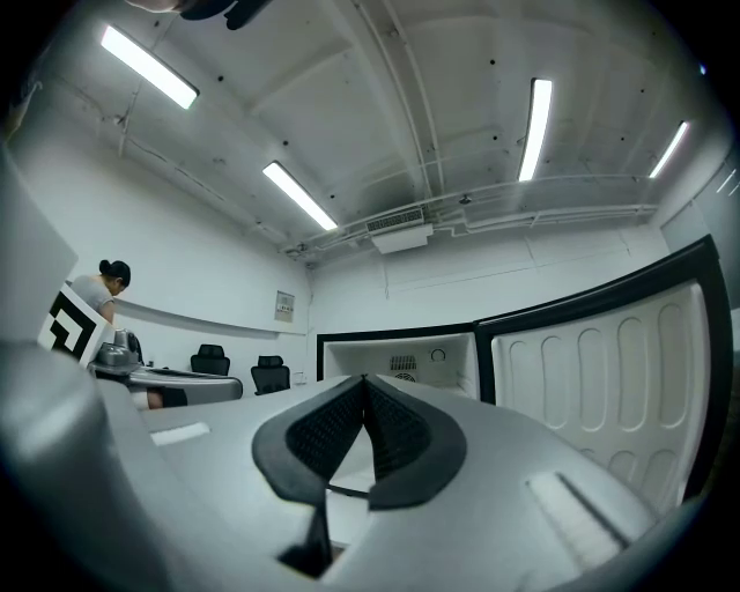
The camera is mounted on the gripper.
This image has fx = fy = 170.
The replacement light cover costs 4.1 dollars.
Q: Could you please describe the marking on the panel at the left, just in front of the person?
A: It has a bold black-and-white geometric pattern, like a square-cornered marker.
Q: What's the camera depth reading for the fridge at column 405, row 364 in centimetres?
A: roughly 57 centimeters
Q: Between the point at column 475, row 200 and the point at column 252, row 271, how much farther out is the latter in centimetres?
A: roughly 36 centimeters
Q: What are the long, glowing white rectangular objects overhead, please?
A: They are ceiling lights.
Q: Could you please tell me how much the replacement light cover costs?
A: The replacement light cover costs 4.1 dollars.
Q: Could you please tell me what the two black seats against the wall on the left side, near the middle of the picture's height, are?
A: They are office chairs.
